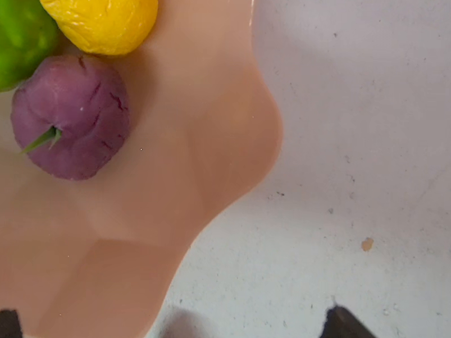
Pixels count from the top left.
If the two vertical halves of the frame changed places, would the purple ball be found to the left of the centre line?

no

Gust hitting the purple ball on its centre-facing side: would it move right or left in the photo?

left

